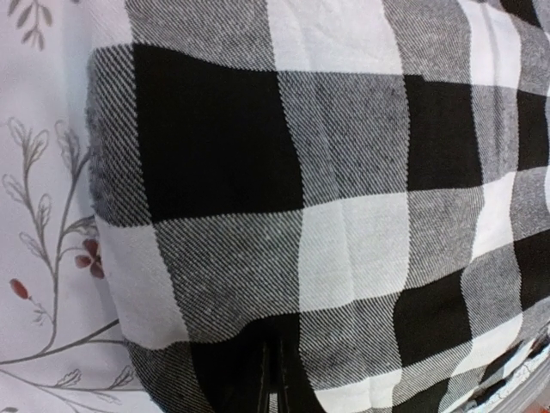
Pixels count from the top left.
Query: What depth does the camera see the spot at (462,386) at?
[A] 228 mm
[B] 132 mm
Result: [B]
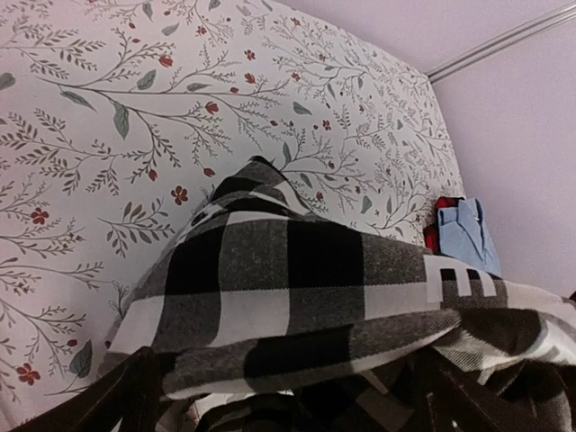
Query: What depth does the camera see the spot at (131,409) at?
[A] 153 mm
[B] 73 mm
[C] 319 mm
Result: [B]
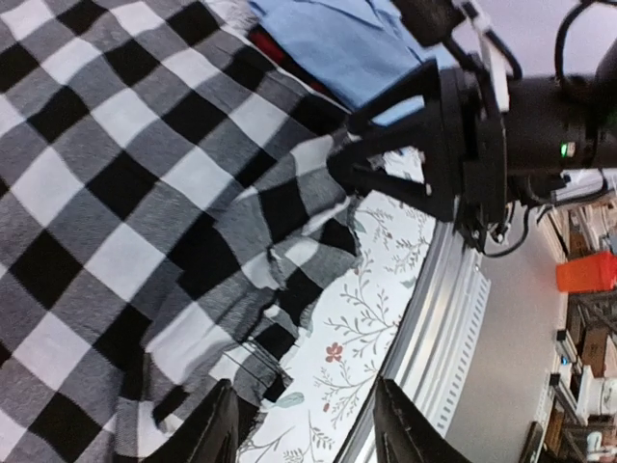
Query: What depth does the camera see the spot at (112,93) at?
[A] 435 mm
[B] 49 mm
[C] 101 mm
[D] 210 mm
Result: [D]
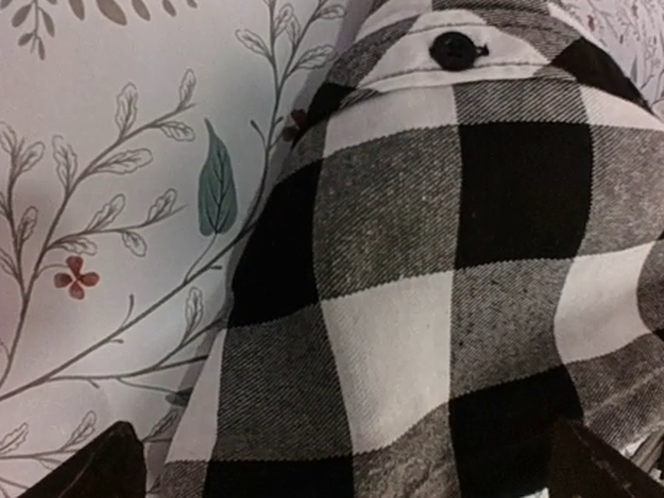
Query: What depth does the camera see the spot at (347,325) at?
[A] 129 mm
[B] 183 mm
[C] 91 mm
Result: [A]
